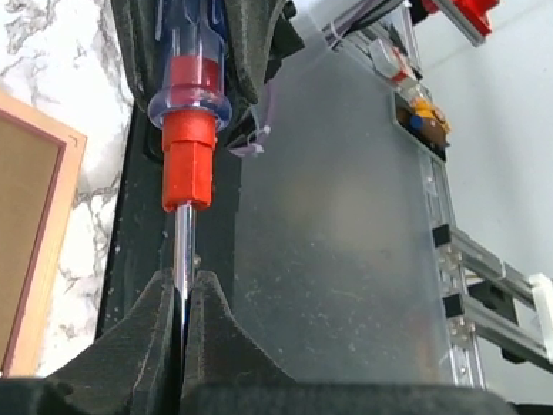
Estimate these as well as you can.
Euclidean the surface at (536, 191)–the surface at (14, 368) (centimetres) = 233
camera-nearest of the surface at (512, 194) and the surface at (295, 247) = surface at (295, 247)
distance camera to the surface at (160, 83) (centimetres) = 14
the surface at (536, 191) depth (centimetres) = 232
